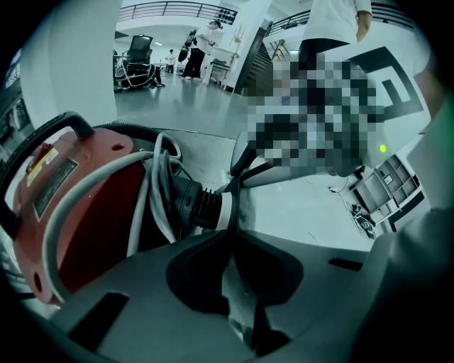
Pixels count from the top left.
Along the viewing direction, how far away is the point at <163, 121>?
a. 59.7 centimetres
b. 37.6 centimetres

b. 37.6 centimetres

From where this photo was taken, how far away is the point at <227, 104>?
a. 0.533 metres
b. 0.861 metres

b. 0.861 metres

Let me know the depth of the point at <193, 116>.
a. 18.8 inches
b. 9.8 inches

a. 18.8 inches

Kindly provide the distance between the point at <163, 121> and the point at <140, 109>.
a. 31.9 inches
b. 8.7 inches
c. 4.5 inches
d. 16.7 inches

b. 8.7 inches

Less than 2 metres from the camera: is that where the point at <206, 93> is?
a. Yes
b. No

a. Yes

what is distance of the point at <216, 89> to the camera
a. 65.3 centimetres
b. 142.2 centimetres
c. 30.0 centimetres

b. 142.2 centimetres

